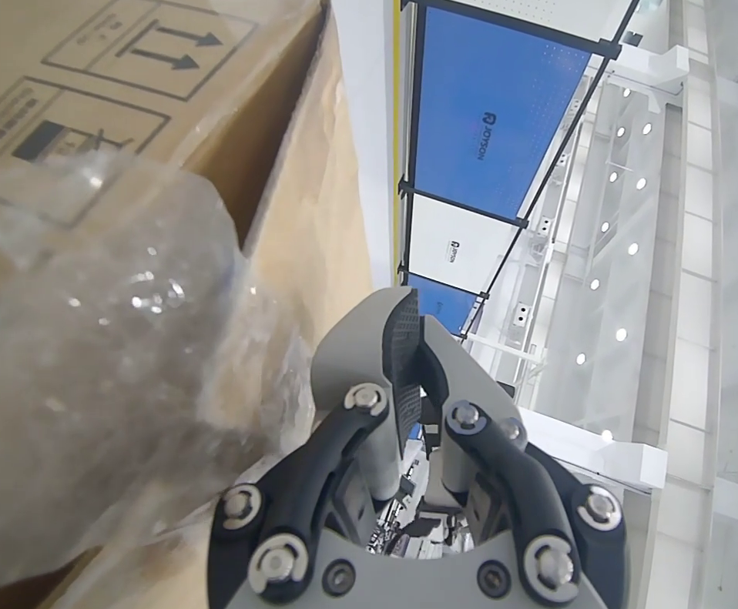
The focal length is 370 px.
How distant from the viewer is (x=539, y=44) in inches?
70.52

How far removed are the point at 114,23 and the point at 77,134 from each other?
41mm

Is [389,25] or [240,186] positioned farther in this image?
[389,25]

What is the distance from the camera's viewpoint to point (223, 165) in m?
0.091

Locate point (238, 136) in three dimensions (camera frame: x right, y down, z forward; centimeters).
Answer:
(-3.1, -4.0, 9.2)

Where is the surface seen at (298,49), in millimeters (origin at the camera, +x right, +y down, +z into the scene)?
(-19, -67, 100)

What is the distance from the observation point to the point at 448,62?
211.0 cm

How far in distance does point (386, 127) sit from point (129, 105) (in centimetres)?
256.3

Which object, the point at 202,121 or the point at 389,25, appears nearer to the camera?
the point at 202,121

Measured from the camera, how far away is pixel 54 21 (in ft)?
0.341

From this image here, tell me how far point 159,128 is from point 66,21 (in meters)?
0.056

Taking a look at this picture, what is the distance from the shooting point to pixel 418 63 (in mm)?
2208

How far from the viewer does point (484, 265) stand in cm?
357.1

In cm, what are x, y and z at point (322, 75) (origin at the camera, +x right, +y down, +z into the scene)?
(-1.3, -6.3, 10.5)

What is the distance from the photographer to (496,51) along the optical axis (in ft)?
6.326

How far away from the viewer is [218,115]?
86 millimetres

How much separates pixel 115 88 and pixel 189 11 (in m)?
0.033

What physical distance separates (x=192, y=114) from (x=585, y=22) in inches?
89.27

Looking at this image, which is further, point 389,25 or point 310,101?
point 389,25

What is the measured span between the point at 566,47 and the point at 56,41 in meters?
2.314

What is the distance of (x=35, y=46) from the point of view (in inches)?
3.92
